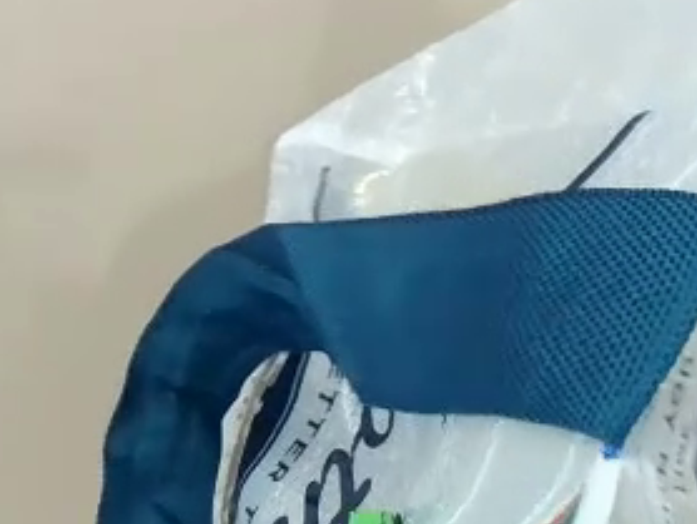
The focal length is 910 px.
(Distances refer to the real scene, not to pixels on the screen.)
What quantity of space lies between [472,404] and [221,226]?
0.849ft

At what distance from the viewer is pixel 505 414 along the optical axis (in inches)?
4.94

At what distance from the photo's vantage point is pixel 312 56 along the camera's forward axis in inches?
15.14

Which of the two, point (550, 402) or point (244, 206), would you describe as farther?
point (244, 206)

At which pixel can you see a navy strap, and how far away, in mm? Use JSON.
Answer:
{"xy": [445, 307], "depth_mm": 137}

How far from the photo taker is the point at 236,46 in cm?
37.7

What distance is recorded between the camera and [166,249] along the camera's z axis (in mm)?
370

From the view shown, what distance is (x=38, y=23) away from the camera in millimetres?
359

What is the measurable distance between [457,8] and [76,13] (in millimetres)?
167

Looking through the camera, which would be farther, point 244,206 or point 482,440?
point 244,206

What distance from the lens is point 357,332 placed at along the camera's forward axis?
5.88 inches

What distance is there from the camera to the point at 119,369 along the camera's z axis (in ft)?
1.195

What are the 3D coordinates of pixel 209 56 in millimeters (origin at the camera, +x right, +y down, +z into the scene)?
(-59, -87, 375)

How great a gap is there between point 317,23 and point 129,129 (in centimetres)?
9.2

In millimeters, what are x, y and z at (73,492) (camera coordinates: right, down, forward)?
(-116, 94, 359)

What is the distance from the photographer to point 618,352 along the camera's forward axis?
0.388 ft

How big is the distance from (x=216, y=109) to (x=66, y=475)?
0.538 ft
